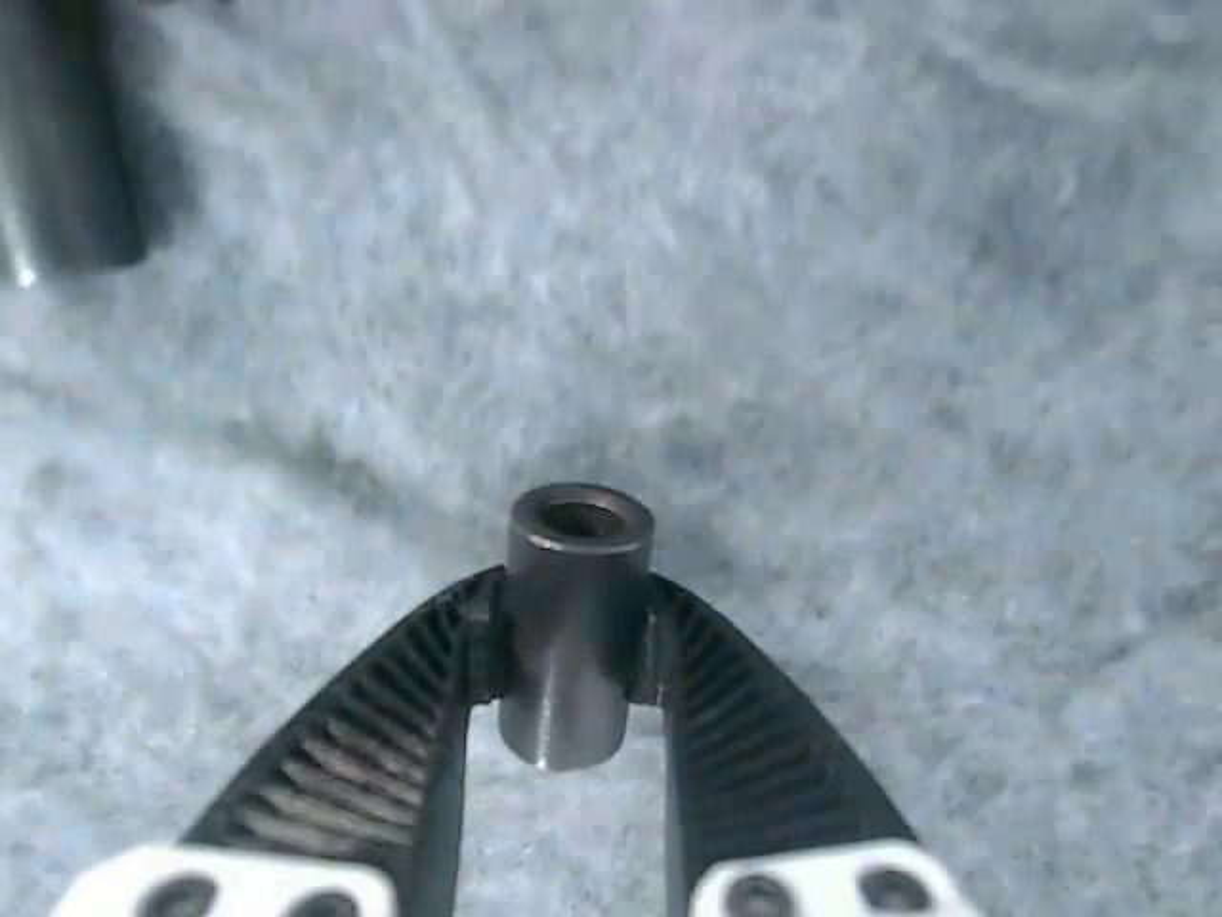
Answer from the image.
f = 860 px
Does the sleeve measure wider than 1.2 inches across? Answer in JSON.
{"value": false}
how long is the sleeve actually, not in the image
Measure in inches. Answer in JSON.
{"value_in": 1.5}
